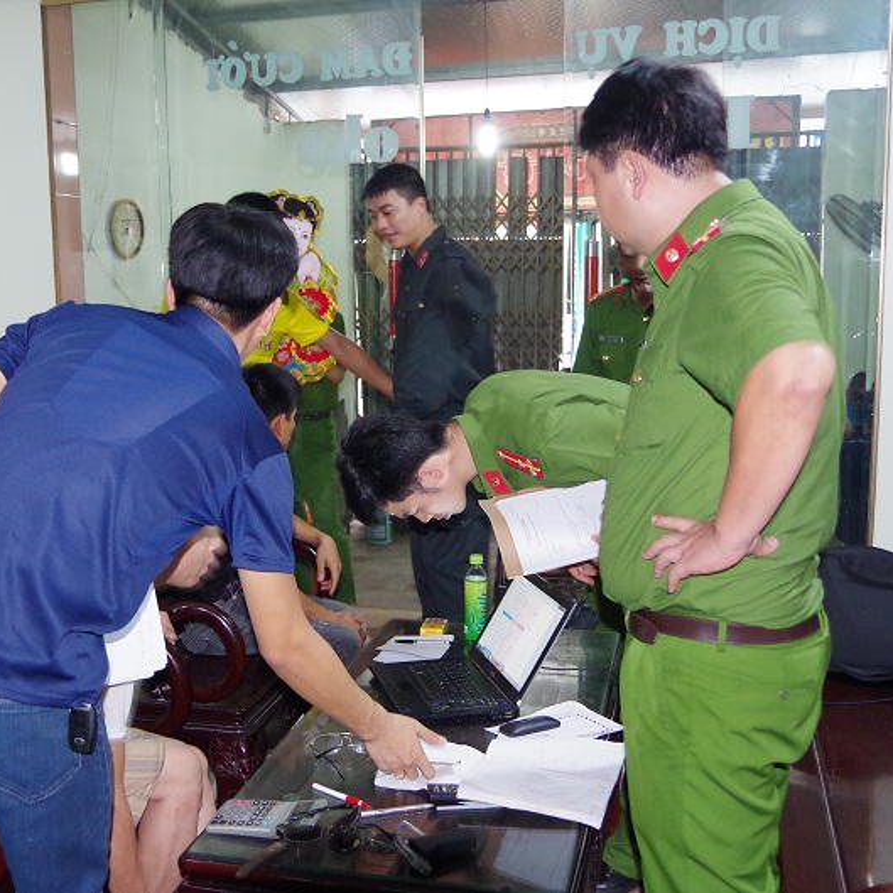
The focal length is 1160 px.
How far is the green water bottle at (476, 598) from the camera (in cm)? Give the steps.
Edges: (474, 553), (474, 642)
Actual span ~ 21.6 cm
Span in the image = 642 - 553 = 89 px
Distance from the camera = focal length * actual span / span in the image = 1160 * 21.6 / 89 = 281.5 cm
